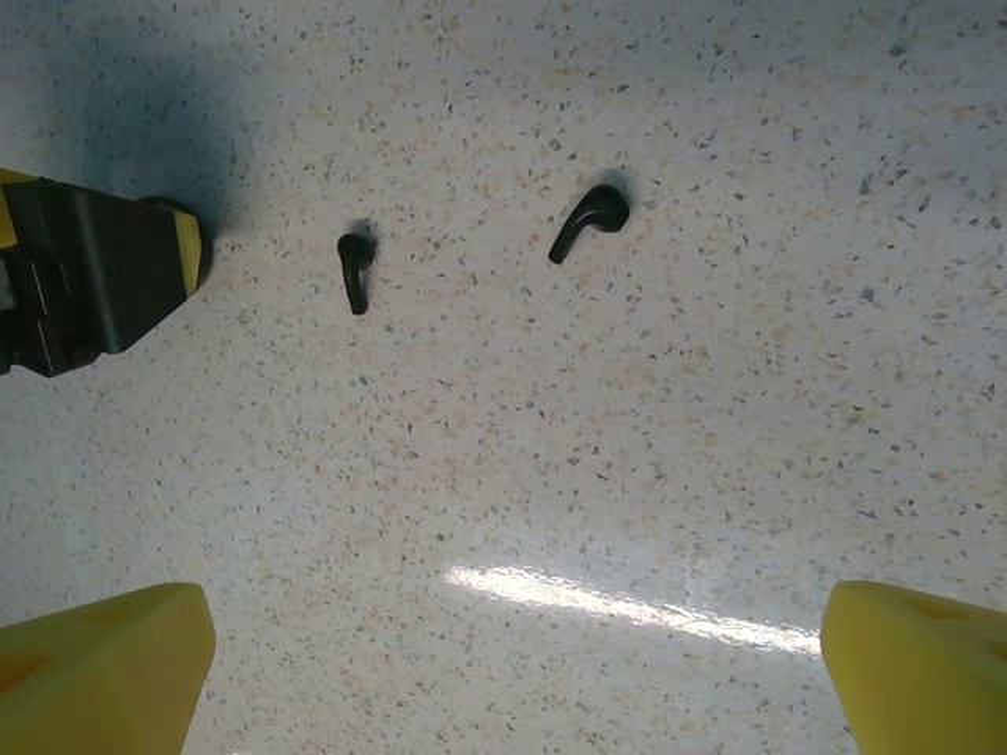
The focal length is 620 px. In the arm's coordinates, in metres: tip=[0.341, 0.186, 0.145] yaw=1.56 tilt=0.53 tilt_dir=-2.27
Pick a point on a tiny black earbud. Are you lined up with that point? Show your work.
Tiny black earbud: at (603, 208)
Going straight down, the gripper lands at: (670, 436)
Gap right in the picture ~ -0.021 m
Gap up in the picture ~ 0.077 m
Picture right, in the arm's axes = (cos(yaw), sin(yaw)) = (cos(1.56), sin(1.56)) = (0.011, 1.000)
Picture up, in the arm's axes = (-sin(yaw), cos(yaw)) = (-1.000, 0.011)
Move = gap right * picture right + gap up * picture up = -0.021 * (0.011, 1.000) + 0.077 * (-1.000, 0.011) = (-0.077, -0.020) m
New position = tip + move = (0.341, 0.186) + (-0.077, -0.020) = (0.264, 0.166) m
Length of the move = sqrt((-0.077)**2 + (-0.020)**2) = 0.080 m
Lined up (within 0.02 m)? 0.080 >= 0.02, so no
